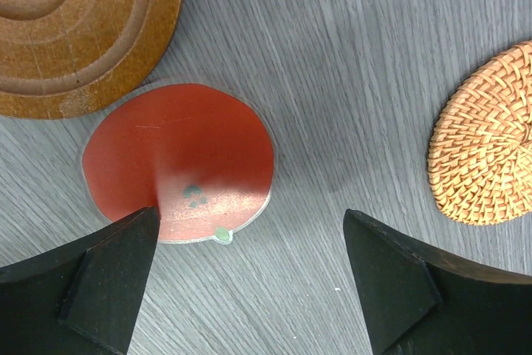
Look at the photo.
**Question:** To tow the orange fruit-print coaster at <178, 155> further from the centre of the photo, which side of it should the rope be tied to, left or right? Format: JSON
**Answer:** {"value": "left"}

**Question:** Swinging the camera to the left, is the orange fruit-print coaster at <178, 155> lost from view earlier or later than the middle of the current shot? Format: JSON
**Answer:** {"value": "later"}

